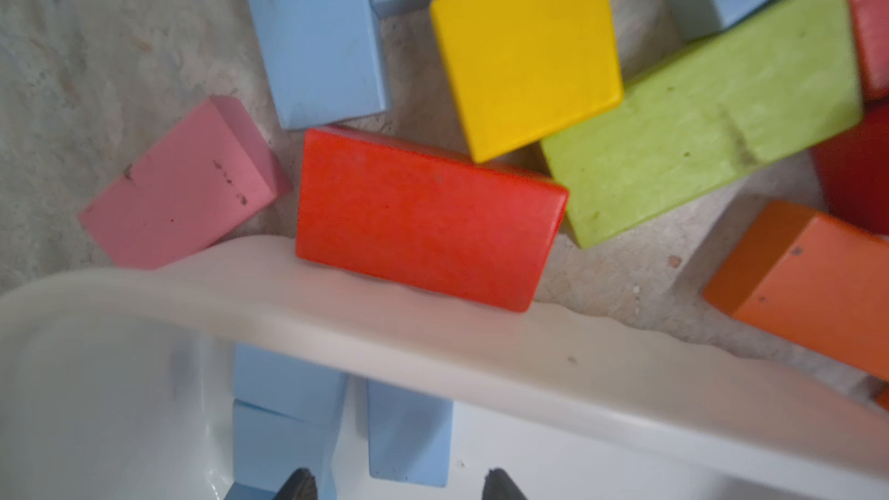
The distance from the fingertips to the light blue building block at (x=315, y=20) is 11 cm.
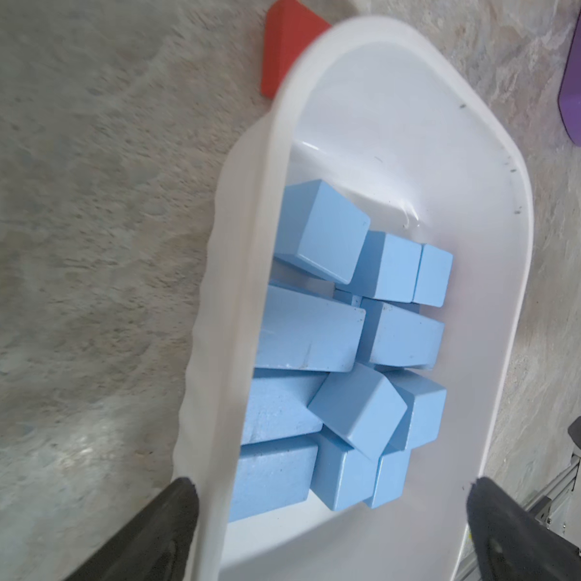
The distance from the fingertips to the white bin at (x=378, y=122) is 12 cm.
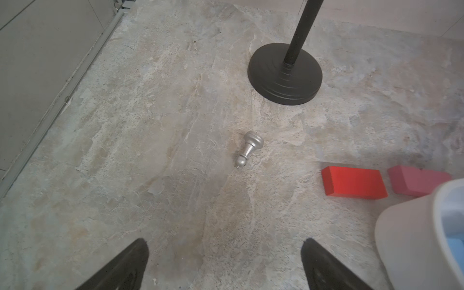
The distance from the fingertips to the small metal knob is 11 cm.
